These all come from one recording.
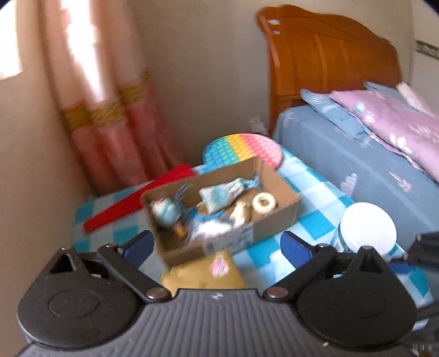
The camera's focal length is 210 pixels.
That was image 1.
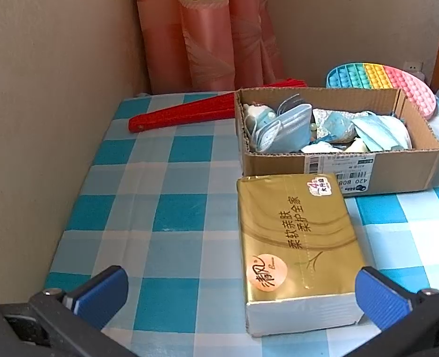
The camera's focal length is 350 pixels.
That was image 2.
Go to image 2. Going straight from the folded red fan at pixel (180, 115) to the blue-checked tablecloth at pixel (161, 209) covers 7 in.
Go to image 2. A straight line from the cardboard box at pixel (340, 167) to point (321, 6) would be 38 in long.
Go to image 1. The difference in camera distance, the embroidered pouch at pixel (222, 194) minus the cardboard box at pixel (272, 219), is 3 in.
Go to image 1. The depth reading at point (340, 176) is 30 in.
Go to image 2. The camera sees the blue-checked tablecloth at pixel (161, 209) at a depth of 15 in.
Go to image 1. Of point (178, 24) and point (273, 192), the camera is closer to point (273, 192).
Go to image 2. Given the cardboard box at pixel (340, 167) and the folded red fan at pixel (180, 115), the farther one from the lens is the folded red fan.
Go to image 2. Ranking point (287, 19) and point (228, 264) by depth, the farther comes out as point (287, 19).
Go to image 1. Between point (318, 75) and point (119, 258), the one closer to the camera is point (119, 258).
